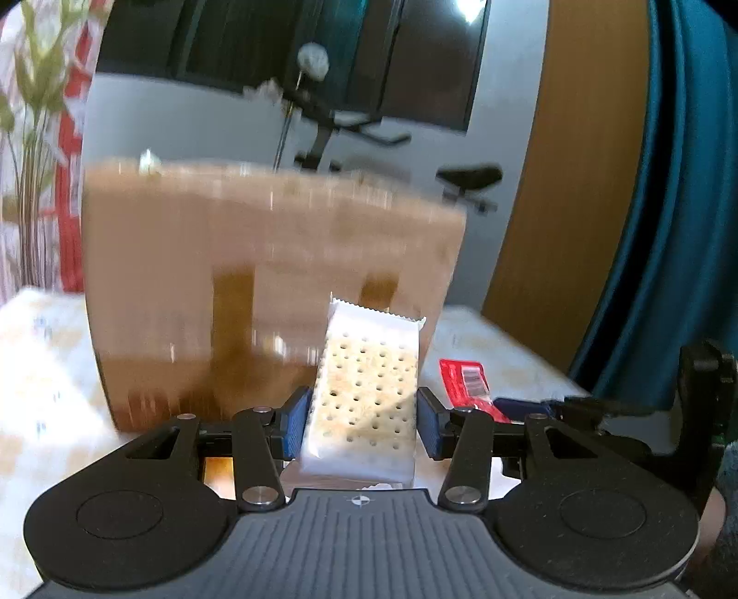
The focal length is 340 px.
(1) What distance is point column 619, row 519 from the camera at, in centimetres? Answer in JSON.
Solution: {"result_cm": 4.2}
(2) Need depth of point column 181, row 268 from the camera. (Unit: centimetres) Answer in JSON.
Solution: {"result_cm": 20.5}
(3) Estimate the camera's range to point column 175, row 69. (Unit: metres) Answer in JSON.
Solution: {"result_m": 0.997}
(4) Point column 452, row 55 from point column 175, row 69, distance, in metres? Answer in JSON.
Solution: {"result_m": 1.241}
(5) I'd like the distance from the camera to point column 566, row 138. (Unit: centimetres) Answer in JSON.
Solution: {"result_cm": 66.9}
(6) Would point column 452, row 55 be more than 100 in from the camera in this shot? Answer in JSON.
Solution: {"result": false}
